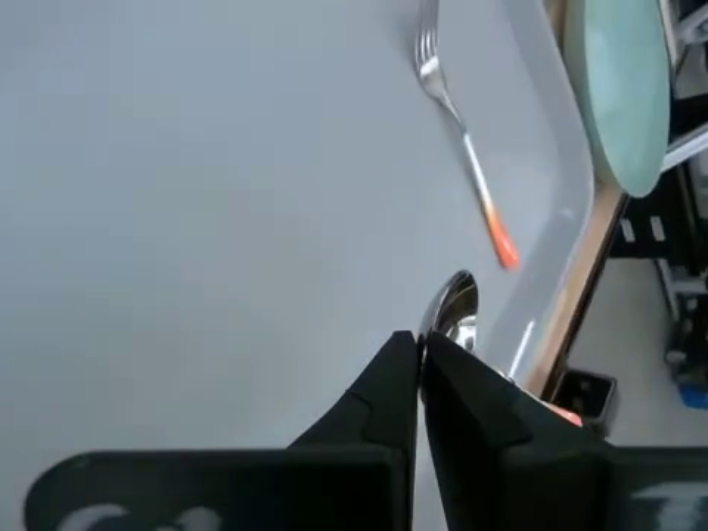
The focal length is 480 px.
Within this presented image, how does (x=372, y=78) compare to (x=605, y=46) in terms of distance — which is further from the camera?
(x=605, y=46)

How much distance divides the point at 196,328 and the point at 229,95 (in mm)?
101

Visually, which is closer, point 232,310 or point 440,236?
point 232,310

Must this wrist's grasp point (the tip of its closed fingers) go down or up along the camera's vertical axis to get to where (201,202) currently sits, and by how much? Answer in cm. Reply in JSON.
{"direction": "up", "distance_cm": 4.6}

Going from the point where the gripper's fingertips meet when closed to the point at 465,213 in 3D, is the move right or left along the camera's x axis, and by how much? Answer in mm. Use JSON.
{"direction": "right", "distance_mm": 63}

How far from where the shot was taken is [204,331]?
205mm

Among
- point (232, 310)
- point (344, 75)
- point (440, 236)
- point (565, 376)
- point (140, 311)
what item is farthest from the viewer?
point (565, 376)

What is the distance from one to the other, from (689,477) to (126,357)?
0.189 metres

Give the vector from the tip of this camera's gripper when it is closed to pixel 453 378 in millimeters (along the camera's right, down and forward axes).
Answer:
(2, -1, -29)

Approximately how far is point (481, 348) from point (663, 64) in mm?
449

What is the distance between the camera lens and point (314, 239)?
0.243 m

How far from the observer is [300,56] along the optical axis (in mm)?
235

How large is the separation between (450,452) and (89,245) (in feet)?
0.501

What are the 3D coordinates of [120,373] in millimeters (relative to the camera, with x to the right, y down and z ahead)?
(-89, 41, 184)

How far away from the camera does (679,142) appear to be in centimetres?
56.2

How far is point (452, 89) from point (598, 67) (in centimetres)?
26.8

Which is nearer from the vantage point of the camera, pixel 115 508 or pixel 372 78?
pixel 115 508

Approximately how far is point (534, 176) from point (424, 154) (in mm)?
146

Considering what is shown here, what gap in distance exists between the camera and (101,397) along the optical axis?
0.179 metres

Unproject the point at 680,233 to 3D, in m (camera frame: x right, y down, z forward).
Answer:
(0.503, -0.049, 0.711)

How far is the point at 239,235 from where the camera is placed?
0.215m

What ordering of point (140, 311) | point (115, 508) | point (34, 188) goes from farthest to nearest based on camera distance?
1. point (140, 311)
2. point (34, 188)
3. point (115, 508)

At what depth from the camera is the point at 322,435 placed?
6.2 cm

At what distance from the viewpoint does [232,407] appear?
21.5 cm

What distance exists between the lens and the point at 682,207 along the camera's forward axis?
0.677m

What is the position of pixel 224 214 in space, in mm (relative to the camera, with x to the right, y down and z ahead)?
(-56, -22, 210)

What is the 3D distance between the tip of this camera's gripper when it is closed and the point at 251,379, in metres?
0.131
